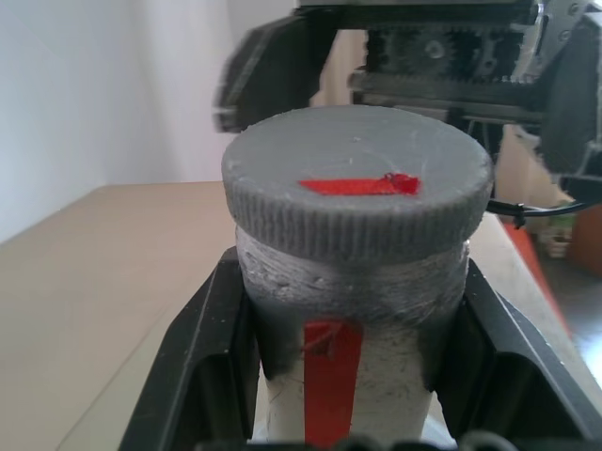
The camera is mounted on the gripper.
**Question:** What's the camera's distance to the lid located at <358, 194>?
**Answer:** ~5.5 cm

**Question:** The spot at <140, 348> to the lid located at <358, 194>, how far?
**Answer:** ~36.0 cm

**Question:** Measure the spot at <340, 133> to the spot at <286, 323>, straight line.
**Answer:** ~3.7 cm

